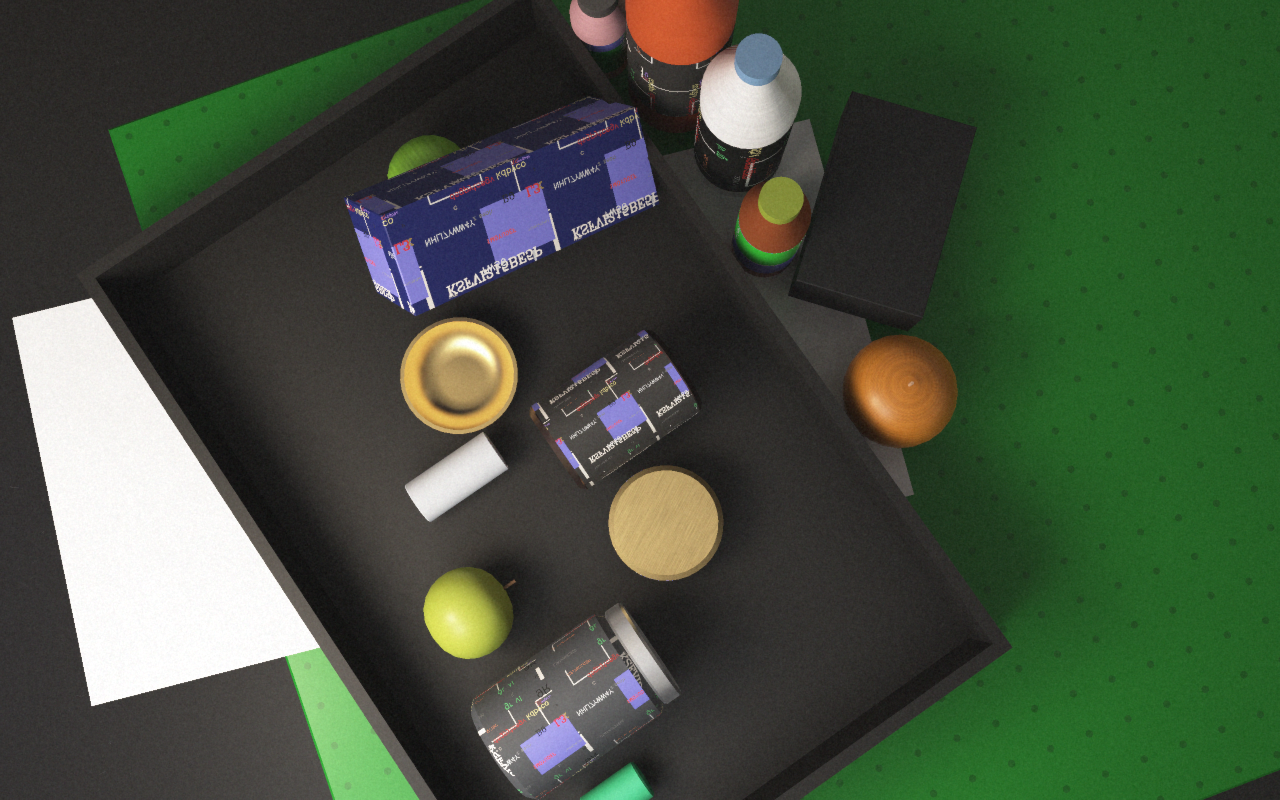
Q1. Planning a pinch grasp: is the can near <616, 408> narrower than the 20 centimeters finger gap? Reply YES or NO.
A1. YES

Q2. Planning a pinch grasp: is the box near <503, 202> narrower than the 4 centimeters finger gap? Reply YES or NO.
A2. NO

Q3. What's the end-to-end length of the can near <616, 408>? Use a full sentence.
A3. The maximum extent of the can near <616, 408> is roughly 11 centimeters.

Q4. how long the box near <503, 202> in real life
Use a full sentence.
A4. The overall length of the box near <503, 202> works out to 22 centimeters.

